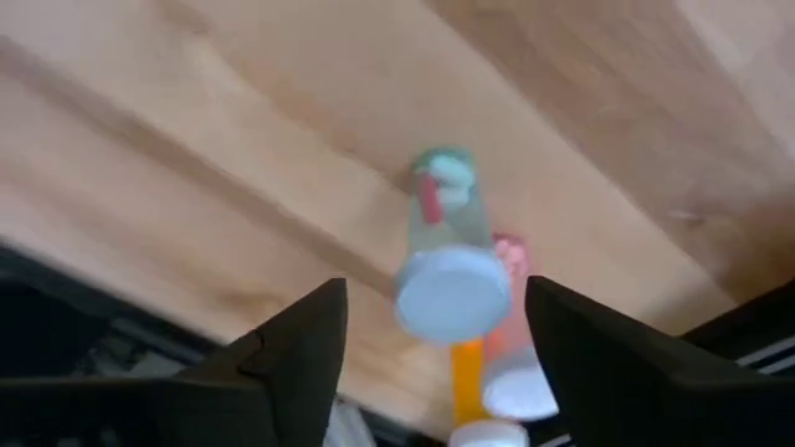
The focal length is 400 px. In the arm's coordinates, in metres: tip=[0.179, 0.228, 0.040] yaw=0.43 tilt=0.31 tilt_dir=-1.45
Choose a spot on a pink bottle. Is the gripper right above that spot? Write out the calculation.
Pink bottle: pixel (517, 392)
Where the gripper would land: (444, 291)
Offset right in the picture ≈ 0.023 m
Offset up in the picture ≈ -0.029 m
Picture right, in the arm's axes = (cos(yaw), sin(yaw)) = (cos(0.43), sin(0.43)) = (0.909, 0.417)
Picture up, in the arm's axes = (-sin(yaw), cos(yaw)) = (-0.417, 0.909)
Move = offset right × picture right + offset up × picture up = 0.023 × (0.909, 0.417) + (-0.029) × (-0.417, 0.909) = (0.033, -0.017) m
Target = tip + move = (0.179, 0.228) + (0.033, -0.017) = (0.212, 0.211) m
Distance to move = √(0.033² + (-0.017)²) = 0.037 m
Lined up (within 0.02 m)? 0.037 ≥ 0.02, so no
